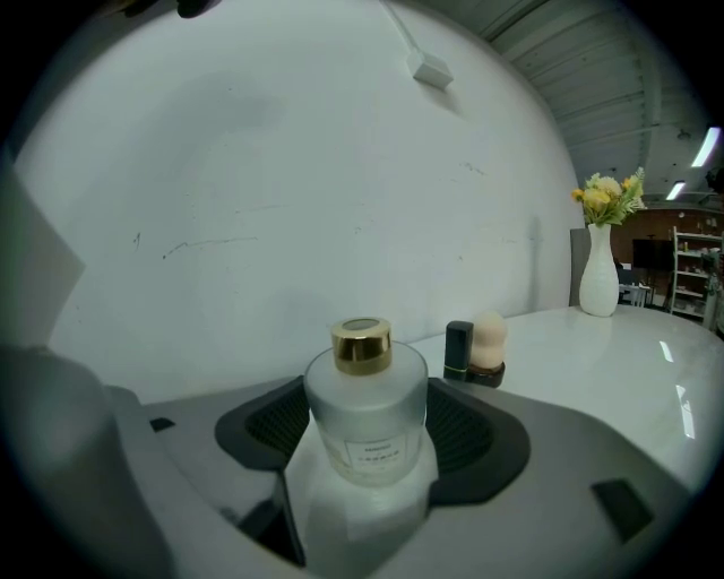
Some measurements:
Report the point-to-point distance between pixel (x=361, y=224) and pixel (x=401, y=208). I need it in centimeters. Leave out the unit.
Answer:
6.9
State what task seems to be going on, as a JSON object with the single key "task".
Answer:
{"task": "gripping a frosted glass bottle with a gold cap"}
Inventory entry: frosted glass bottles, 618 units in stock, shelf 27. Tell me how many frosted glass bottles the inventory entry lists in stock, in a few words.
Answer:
618 units
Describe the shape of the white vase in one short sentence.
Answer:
It is tall and rounded, with a narrow neck.
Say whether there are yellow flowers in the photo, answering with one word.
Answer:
Yes
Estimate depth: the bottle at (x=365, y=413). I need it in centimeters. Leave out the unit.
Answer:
5.9
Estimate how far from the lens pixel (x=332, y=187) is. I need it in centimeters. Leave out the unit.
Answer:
20.3
